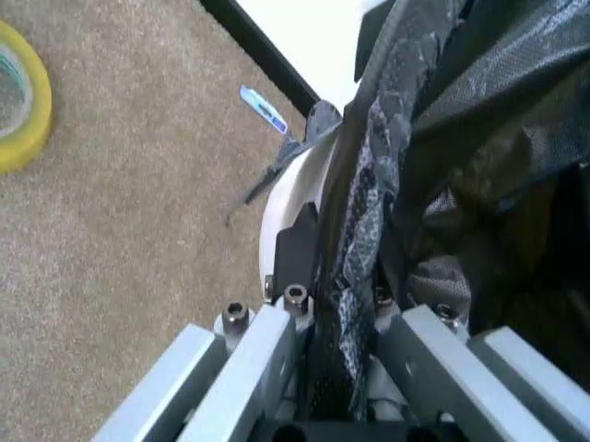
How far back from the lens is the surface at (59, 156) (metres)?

The camera is separated from the surface at (59, 156) by 0.372m.

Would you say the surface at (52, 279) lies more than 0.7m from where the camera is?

no

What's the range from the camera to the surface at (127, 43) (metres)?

Relative to the camera, the surface at (127, 43) sits at a depth of 0.433m.

